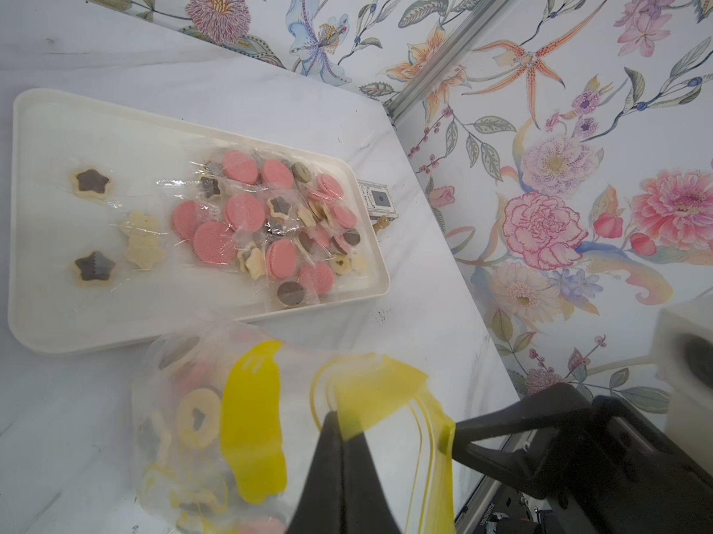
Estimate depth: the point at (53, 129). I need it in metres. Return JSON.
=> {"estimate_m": 0.255}
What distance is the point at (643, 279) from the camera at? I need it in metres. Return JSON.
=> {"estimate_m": 0.525}
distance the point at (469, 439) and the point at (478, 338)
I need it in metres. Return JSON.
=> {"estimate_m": 0.480}
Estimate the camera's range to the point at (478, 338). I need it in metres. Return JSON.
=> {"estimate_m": 0.600}
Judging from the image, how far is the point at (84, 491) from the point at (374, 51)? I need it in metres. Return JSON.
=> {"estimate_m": 0.729}
